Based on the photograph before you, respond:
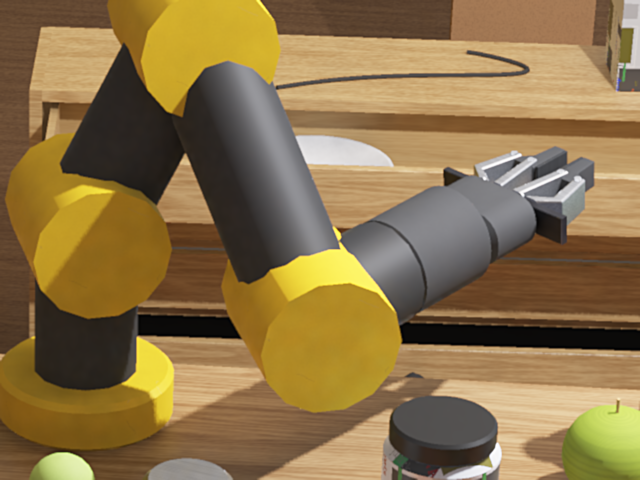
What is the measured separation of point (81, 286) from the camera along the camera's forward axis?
6.279 feet

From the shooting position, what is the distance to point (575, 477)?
1911 mm

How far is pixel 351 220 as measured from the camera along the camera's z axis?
305.2cm

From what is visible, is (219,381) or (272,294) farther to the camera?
(219,381)

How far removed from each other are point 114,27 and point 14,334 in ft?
5.455

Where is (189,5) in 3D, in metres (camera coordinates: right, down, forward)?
(-0.082, -0.148, 1.850)

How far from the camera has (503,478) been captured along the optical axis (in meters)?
1.954

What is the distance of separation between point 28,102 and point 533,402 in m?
2.261

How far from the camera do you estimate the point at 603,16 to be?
15.195 feet

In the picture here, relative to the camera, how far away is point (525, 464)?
1.972m

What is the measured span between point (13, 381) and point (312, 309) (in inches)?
10.09

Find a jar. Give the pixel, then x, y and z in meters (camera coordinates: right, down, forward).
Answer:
(441, 441), at (0.071, 0.117, 1.710)

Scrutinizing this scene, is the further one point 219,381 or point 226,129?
point 219,381

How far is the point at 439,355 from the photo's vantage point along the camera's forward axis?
322.0cm

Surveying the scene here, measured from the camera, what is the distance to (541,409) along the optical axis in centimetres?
204.3

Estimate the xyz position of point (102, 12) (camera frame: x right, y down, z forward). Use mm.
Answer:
(-337, -352, 4553)

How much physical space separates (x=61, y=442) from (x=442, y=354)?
1.301 metres
